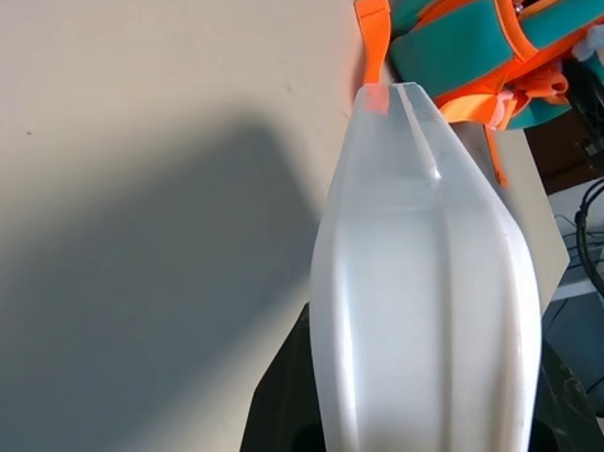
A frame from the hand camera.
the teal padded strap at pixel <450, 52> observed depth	0.387 meters
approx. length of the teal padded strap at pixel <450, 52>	0.084 meters
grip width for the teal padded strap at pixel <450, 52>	0.053 meters
